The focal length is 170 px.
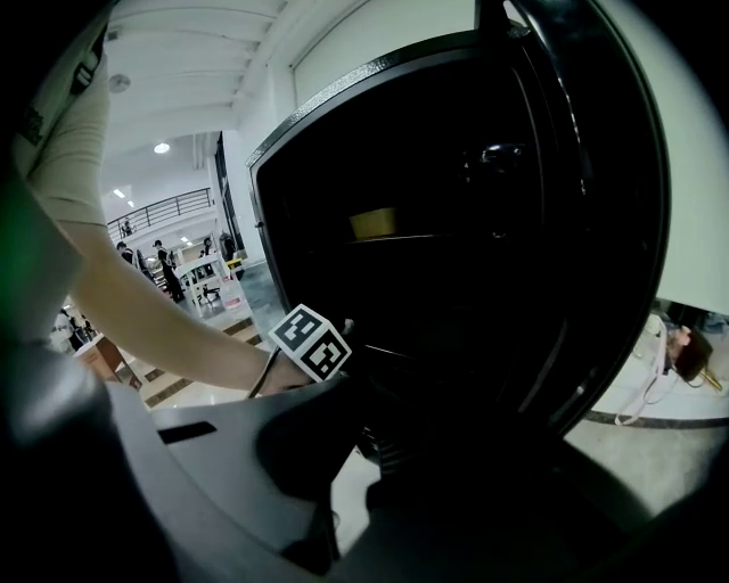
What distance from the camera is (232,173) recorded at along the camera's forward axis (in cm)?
213.8

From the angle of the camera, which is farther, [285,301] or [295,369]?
[285,301]

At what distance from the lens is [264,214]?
9.61 inches

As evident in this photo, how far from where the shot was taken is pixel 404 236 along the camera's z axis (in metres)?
0.234

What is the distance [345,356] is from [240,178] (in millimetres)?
3053

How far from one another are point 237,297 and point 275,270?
2.122m

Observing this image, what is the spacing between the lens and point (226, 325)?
177.0 centimetres

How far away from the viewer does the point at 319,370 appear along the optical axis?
20.4 centimetres

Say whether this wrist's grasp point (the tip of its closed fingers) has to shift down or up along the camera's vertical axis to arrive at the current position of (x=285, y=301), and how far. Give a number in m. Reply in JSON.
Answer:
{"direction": "up", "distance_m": 0.033}

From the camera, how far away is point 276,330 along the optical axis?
0.717ft

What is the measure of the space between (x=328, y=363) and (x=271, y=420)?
0.557ft

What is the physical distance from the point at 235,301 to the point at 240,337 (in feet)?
1.618

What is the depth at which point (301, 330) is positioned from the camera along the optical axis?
0.211 meters

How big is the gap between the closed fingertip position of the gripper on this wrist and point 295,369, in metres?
0.138

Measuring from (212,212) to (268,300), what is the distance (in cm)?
663.1

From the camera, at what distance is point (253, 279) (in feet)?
3.692

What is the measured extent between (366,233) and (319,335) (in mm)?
210

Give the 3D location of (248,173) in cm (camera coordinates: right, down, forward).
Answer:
(-19.3, -19.3, 21.8)

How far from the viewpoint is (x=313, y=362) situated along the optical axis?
0.652ft

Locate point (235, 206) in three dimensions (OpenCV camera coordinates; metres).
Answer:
(-2.420, -1.559, 2.544)

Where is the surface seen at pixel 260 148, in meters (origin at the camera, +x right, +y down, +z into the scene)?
(-0.153, -0.207, 0.183)
